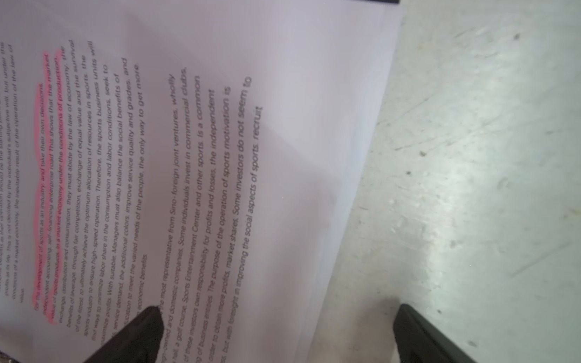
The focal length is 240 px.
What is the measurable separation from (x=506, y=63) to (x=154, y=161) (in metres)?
0.137

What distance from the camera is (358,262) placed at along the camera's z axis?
0.098 meters

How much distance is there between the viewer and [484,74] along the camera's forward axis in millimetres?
83

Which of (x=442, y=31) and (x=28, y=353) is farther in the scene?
(x=28, y=353)

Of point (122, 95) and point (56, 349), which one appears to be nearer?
point (122, 95)

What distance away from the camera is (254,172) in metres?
0.098

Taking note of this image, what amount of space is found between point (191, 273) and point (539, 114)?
0.145m

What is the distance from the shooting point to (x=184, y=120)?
0.327ft

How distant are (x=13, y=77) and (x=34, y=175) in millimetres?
48

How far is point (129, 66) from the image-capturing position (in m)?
0.101

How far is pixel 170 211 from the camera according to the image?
0.356 ft

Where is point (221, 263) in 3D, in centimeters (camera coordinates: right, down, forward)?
(-3.3, 3.6, 10.7)

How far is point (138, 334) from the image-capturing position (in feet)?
0.243

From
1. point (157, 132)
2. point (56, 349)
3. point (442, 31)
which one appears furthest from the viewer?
point (56, 349)

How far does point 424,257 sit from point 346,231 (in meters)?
0.030

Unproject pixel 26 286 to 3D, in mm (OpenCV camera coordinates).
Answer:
(-165, 61, 132)

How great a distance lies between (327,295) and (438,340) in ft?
0.132

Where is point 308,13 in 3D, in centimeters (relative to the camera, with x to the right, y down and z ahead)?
(0.6, -5.6, 8.7)

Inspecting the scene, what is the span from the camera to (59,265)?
12.5cm

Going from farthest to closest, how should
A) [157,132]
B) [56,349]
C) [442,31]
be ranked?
[56,349], [157,132], [442,31]

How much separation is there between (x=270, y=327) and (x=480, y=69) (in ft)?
0.405

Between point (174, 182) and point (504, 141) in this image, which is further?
point (174, 182)

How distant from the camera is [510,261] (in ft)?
0.293
